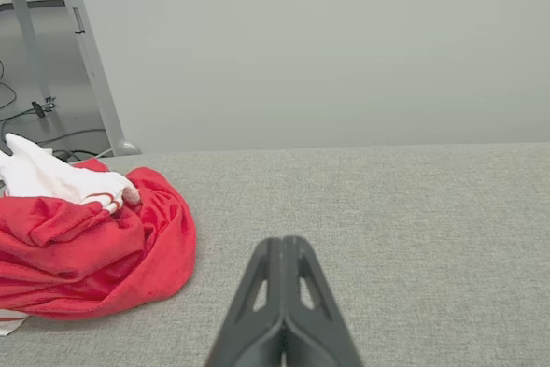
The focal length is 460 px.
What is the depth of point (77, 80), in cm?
177.2
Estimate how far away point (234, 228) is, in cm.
35.2
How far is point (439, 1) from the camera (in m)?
0.556
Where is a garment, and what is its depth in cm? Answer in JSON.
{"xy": [60, 261], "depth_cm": 26.1}
